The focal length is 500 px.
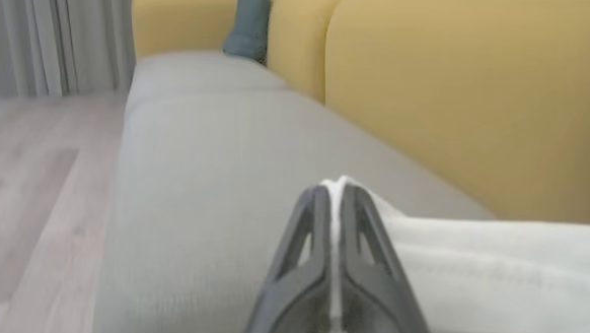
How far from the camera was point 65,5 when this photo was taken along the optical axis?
3312 millimetres

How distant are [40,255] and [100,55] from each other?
2.433 meters

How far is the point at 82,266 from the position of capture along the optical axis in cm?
128.8

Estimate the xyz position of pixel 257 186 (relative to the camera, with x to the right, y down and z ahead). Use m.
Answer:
(-0.056, 0.030, 0.775)

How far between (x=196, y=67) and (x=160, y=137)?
1.063 m

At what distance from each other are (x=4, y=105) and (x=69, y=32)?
0.633 metres

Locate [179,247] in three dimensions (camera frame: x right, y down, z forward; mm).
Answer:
(-141, 99, 626)

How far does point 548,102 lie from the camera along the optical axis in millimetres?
658

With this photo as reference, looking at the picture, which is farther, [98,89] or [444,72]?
[98,89]

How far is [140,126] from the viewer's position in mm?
1229

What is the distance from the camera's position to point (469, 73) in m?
0.837

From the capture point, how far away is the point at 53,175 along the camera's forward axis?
6.357ft

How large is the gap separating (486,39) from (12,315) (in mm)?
1103

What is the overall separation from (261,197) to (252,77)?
118.7 cm

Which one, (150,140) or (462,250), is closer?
(462,250)

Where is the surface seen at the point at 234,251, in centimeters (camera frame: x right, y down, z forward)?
(-7.3, 10.3, 61.2)

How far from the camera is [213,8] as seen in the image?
2.651m

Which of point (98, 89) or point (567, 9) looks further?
point (98, 89)

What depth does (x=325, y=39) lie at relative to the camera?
64.86 inches

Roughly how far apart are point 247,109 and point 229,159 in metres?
0.429

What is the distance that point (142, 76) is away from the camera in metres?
2.037

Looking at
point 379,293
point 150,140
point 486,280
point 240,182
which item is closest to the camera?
point 379,293

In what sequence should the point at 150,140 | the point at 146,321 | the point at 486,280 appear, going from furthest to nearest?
the point at 150,140 > the point at 146,321 > the point at 486,280
